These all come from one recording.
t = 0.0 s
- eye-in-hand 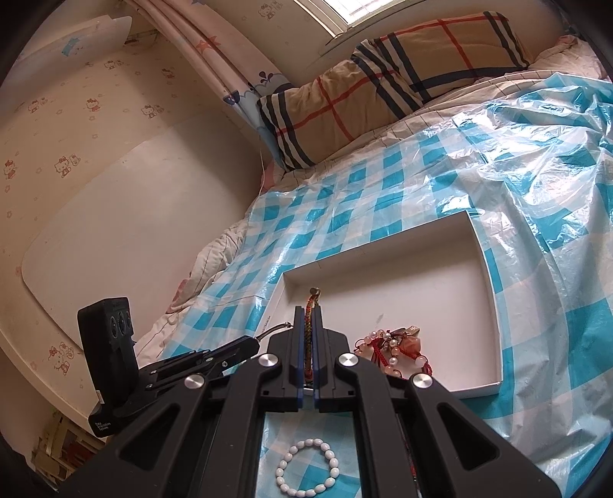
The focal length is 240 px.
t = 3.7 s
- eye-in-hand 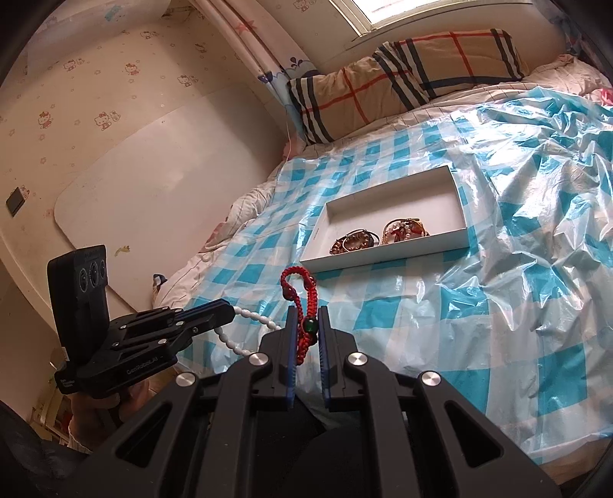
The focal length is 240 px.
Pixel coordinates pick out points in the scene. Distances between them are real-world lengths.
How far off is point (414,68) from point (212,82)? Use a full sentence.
Measured in 3D, the distance from point (212,82) to point (414,68) is 1101 millimetres.
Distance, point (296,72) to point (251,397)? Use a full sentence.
The distance separating point (296,72) and point (251,397) is roughly 1375 millimetres.
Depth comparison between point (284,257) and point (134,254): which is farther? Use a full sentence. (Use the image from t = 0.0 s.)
Of point (284,257) and point (134,254), the one farther from the camera is point (134,254).
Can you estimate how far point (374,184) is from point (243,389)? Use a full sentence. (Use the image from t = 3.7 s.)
A string stretched from point (243,389) to point (374,184) would measure 571 millimetres.
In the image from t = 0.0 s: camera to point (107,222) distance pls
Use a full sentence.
The camera depth at point (107,222) is 651 millimetres.
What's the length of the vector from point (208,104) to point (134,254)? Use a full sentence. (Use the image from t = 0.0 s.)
A string stretched from point (208,104) to point (134,254) would measure 979 millimetres.
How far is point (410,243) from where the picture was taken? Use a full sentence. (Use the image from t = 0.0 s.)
The depth of point (410,243) is 263 millimetres.
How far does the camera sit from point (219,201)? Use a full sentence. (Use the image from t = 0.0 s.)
Along the camera's viewing axis, point (219,201) is 1050 millimetres out.
